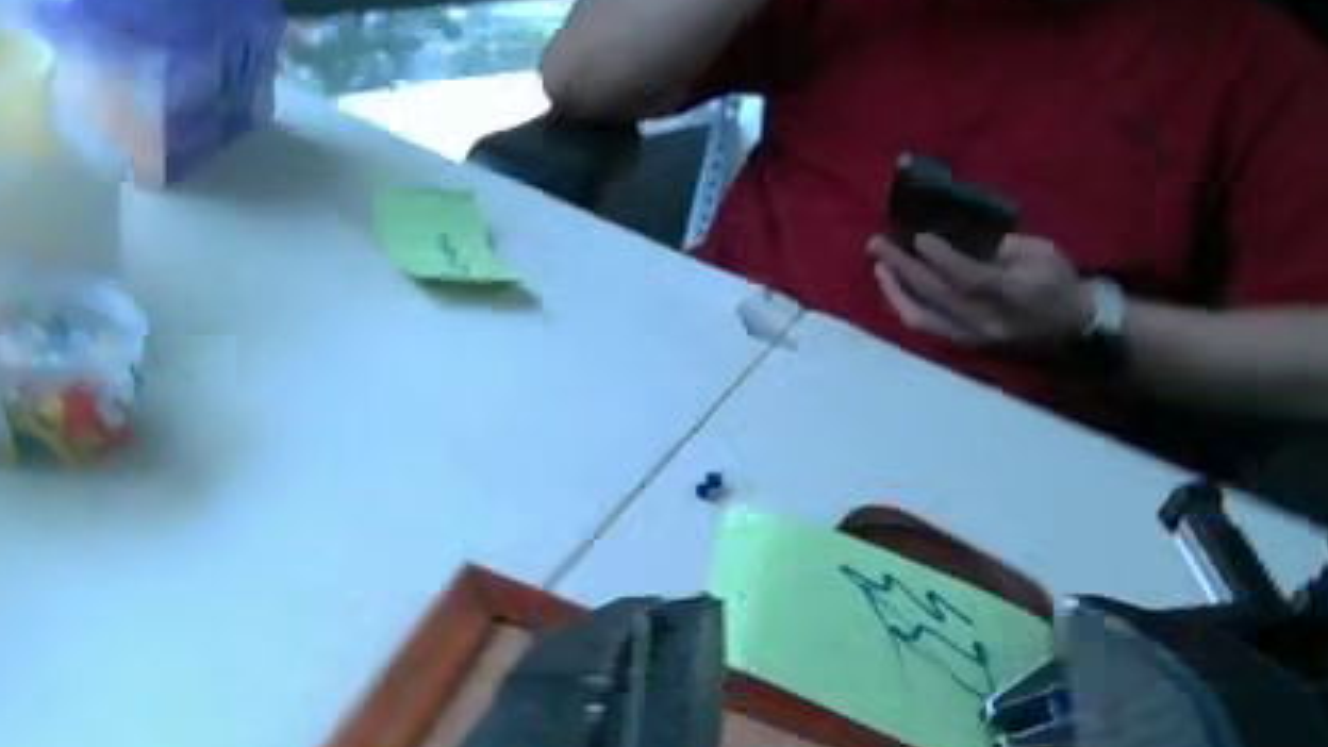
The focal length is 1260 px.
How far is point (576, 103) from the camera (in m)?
0.91
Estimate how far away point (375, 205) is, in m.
0.62
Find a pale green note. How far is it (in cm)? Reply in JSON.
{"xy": [432, 228], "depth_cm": 59.5}
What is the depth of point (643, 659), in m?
0.08
